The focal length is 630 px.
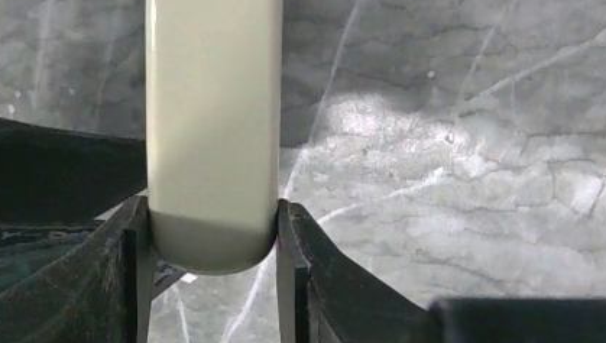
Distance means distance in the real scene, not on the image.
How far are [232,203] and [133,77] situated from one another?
0.317ft

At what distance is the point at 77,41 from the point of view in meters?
0.212

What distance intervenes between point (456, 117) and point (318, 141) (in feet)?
0.136

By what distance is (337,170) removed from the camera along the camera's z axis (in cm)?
19.4

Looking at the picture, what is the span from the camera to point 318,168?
19.6 centimetres

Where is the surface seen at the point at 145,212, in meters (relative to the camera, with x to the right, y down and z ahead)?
(-0.035, 0.009, 0.136)

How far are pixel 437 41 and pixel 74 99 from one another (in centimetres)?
13.3

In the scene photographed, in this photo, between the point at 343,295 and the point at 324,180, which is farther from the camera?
the point at 324,180

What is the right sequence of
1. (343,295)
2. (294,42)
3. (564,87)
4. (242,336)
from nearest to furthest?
(343,295), (564,87), (294,42), (242,336)

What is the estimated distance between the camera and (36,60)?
0.224 metres

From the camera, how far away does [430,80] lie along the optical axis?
17.0 centimetres

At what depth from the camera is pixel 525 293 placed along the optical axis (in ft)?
0.617

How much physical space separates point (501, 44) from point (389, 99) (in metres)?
0.033

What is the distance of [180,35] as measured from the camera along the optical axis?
0.124 m

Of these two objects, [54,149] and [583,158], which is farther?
[54,149]

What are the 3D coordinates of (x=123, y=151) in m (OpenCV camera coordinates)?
(-0.059, -0.007, 0.200)

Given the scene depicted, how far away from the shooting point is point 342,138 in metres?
0.188

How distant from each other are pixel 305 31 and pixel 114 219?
0.081 meters

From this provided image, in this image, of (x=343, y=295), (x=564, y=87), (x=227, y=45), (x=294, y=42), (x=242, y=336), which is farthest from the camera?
(x=242, y=336)

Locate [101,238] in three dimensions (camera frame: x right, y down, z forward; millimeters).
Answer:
(-37, 12, 113)

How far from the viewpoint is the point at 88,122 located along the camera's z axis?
0.741 ft

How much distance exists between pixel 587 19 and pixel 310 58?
2.80 inches

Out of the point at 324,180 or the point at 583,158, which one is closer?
the point at 583,158
